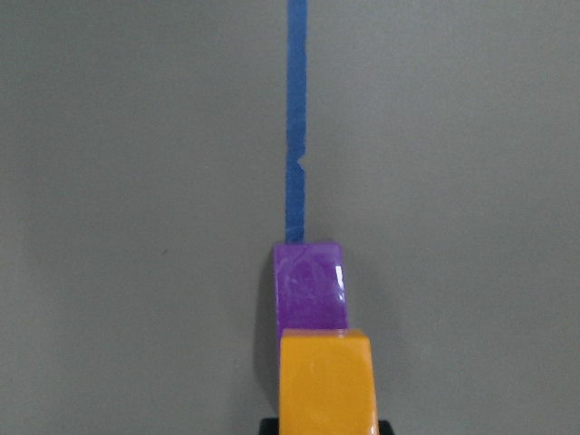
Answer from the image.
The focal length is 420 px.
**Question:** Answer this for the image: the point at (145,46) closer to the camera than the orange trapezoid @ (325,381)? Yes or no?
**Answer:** no

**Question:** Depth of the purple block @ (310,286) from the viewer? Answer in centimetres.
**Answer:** About 19.8 cm from the camera.

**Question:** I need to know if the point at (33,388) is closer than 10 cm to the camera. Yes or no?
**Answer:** no

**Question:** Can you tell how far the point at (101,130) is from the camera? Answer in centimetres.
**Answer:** The depth is 20.9 cm.

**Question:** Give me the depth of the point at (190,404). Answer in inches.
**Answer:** 8.4 in from the camera.

